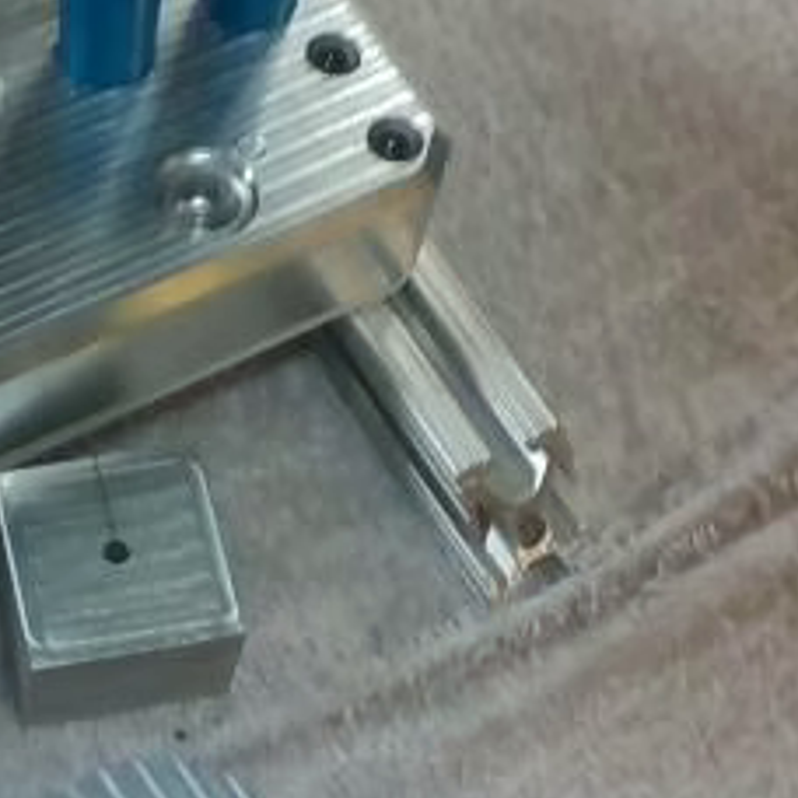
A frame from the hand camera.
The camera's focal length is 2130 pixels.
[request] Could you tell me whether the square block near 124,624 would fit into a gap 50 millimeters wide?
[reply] Yep
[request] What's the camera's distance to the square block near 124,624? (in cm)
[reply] Approximately 37.4 centimeters
